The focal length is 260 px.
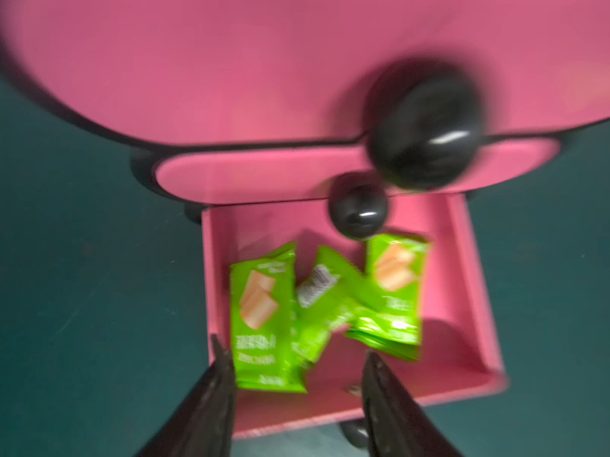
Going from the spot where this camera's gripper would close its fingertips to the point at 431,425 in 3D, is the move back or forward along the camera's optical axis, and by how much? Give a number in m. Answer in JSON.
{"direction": "back", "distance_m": 0.031}

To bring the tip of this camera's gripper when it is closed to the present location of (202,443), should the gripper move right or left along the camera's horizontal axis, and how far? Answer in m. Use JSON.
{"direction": "left", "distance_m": 0.022}

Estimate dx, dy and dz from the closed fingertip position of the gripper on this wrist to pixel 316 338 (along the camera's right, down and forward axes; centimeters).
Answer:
(0.9, 1.6, 6.5)

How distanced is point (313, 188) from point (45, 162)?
23.9cm

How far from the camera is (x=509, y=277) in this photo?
0.713 feet

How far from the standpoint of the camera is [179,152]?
93mm

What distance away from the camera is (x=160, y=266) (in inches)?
7.77

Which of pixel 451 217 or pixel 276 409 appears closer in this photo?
pixel 276 409

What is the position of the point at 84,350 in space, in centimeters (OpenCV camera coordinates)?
(-15.7, 8.1, 18.1)

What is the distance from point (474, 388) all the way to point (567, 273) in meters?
0.153

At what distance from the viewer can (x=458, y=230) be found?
6.94 inches

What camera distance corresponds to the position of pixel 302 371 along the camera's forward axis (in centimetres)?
16.1

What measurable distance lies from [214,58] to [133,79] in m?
0.022

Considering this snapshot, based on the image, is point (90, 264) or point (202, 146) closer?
point (202, 146)

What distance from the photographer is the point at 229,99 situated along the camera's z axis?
7.0 cm

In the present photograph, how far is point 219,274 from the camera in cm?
16.7

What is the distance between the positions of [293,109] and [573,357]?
282 mm

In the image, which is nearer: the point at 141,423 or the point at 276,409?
the point at 276,409

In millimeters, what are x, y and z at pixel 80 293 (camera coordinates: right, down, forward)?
(-167, 45, 189)

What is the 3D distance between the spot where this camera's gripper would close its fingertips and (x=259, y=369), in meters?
0.071

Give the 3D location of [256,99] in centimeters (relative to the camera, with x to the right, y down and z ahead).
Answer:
(-1.4, -3.4, 7.1)

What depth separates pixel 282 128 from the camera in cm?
8.4

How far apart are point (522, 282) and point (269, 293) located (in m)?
0.211

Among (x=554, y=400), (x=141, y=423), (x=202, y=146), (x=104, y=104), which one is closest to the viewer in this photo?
(x=104, y=104)

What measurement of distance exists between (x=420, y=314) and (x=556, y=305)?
12.4cm

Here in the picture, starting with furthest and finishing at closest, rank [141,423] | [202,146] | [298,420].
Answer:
[141,423], [298,420], [202,146]

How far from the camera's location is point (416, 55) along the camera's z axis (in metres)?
0.060
